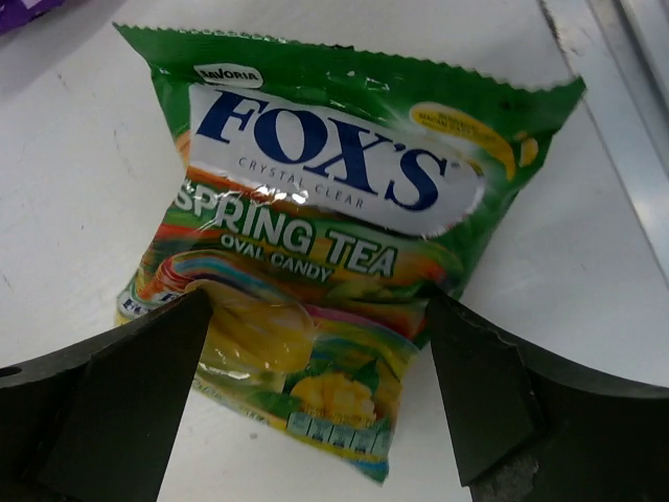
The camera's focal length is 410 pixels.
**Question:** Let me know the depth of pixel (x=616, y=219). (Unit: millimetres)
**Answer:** 143 mm

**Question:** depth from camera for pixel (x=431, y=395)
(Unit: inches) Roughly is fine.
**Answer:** 7 in

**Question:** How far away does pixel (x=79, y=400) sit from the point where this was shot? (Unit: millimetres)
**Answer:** 75 mm

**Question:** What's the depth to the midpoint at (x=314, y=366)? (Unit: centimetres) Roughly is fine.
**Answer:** 14 cm

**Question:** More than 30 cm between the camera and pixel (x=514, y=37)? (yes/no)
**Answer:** no

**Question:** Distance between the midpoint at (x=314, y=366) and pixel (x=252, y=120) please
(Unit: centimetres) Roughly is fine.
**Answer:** 8 cm

